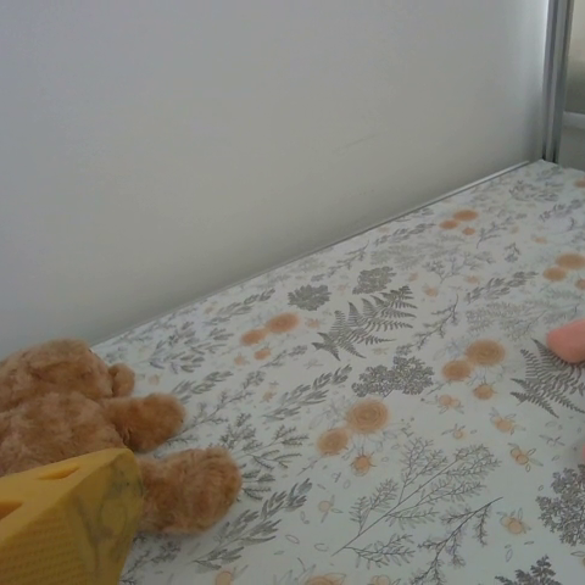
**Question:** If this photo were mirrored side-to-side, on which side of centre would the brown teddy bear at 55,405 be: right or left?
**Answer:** Right

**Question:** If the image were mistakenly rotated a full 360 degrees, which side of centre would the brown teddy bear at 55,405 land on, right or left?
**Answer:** Left

